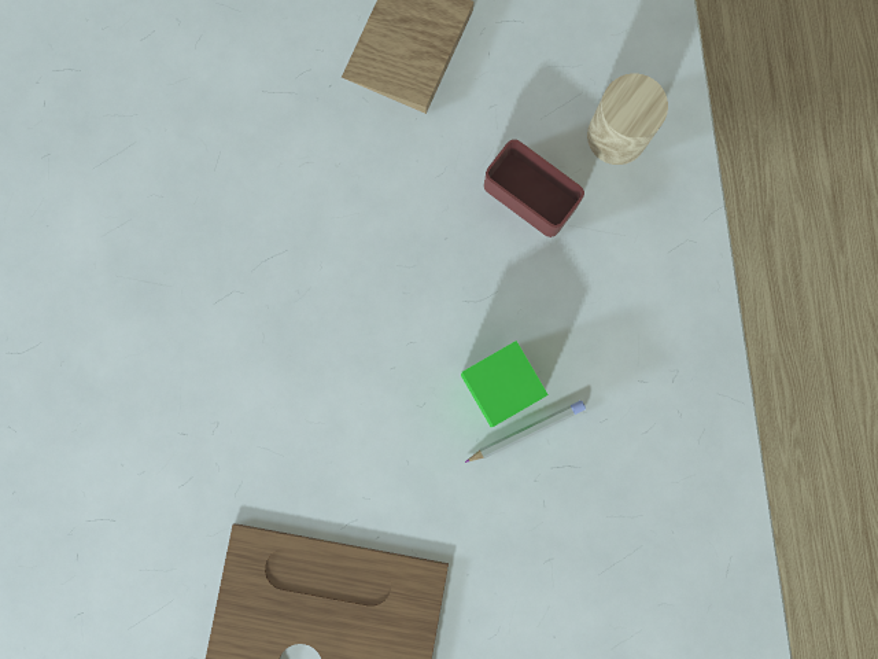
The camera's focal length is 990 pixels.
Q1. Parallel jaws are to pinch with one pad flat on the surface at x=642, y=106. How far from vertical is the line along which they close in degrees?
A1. roughly 0°

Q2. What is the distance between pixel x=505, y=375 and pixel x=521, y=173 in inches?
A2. roughly 6.4 in

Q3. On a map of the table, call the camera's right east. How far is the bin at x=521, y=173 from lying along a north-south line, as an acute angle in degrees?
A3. roughly 51°

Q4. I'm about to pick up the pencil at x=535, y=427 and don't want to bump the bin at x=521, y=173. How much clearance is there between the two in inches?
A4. roughly 4.9 in

